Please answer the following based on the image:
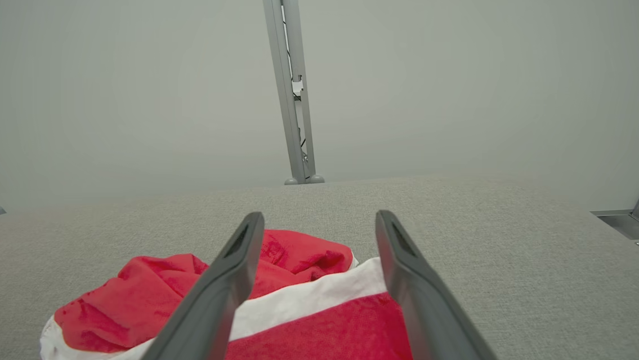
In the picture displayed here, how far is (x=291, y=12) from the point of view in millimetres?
608

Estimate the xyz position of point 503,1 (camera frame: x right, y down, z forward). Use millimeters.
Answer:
(379, -369, 582)

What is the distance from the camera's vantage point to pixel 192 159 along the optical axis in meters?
0.75

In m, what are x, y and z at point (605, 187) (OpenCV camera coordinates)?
(0.806, 0.021, 0.764)

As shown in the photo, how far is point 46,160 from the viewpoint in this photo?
0.75m

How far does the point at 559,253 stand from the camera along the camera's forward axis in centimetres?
27.9

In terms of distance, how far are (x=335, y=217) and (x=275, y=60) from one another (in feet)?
1.46

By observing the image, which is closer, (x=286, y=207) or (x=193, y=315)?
(x=193, y=315)

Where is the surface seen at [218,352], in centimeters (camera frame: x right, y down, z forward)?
(-2.5, 4.2, 6.4)

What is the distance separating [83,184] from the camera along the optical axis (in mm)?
789

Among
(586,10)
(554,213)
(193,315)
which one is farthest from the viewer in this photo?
(586,10)

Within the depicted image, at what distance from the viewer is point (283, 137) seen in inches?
28.62

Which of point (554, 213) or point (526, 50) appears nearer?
point (554, 213)

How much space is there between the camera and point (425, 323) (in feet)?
0.21

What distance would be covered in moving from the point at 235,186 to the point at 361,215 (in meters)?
0.52

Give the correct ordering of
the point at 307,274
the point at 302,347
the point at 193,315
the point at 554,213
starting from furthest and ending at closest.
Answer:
the point at 554,213, the point at 307,274, the point at 302,347, the point at 193,315

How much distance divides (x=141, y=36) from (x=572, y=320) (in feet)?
2.77

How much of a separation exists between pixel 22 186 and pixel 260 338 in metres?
1.06

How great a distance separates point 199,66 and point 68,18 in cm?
29.7

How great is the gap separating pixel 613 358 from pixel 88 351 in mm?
363

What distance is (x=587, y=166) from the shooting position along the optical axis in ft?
2.42

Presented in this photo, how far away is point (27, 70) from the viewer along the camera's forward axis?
646 millimetres

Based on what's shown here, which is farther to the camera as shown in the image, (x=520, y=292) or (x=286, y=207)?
(x=286, y=207)
